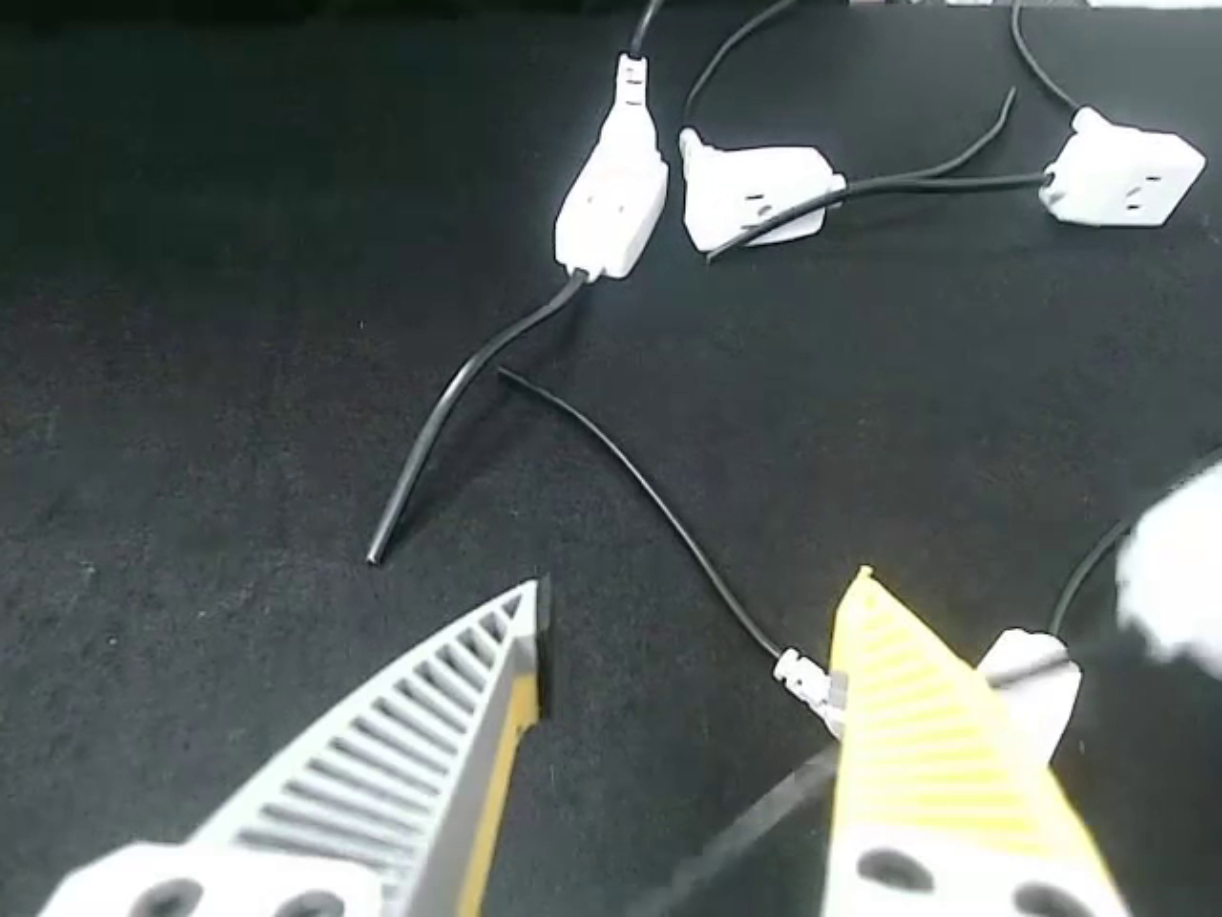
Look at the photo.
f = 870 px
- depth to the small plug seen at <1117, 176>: 0.308 metres.
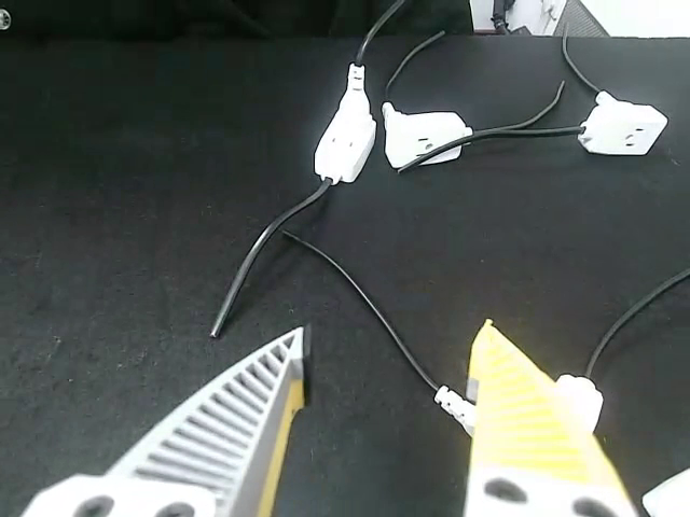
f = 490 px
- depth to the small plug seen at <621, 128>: 0.321 metres.
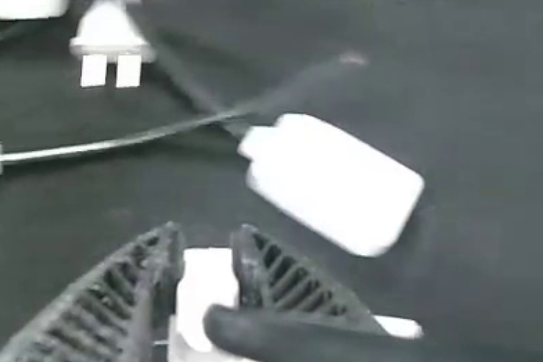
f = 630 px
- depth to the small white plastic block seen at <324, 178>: 0.207 metres.
